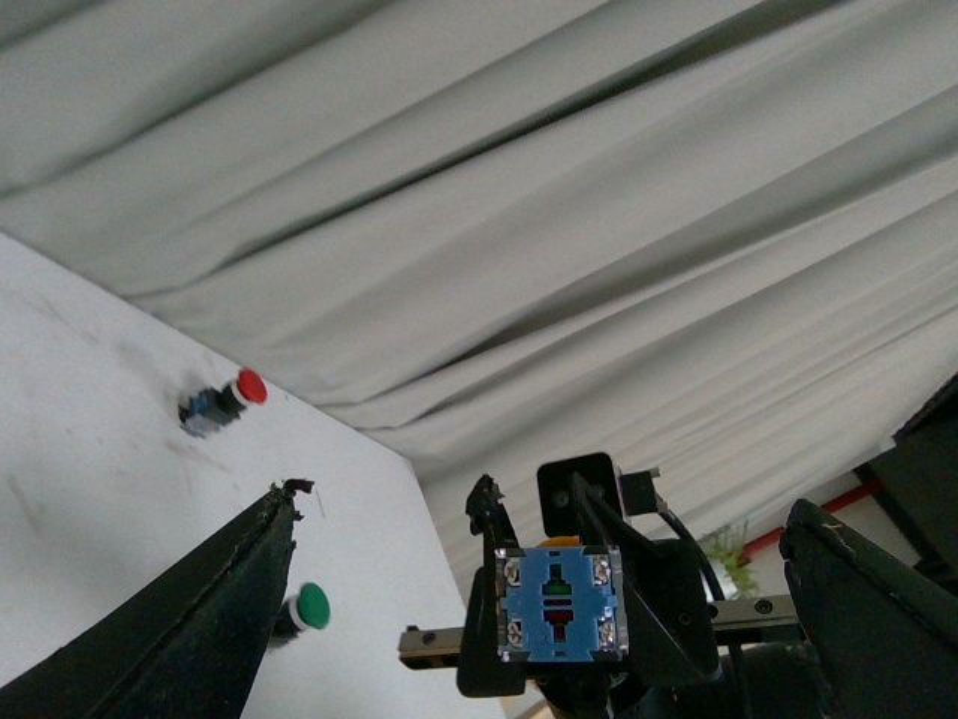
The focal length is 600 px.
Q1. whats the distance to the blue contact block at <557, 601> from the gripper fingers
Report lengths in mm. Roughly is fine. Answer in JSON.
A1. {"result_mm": 71}

